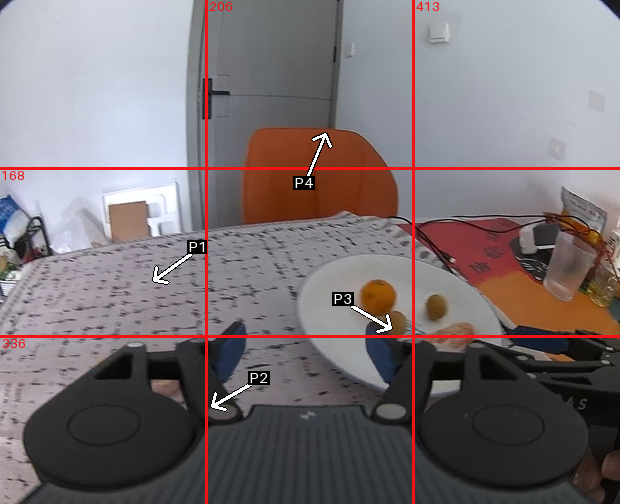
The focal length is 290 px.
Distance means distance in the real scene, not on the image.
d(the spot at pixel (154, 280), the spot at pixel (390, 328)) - 11.0 inches.
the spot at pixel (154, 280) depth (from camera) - 12.8 inches.
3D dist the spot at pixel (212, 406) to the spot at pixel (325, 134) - 32.6 inches.
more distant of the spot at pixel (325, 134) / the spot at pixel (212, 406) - The spot at pixel (325, 134).
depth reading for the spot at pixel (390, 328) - 10.0 inches.
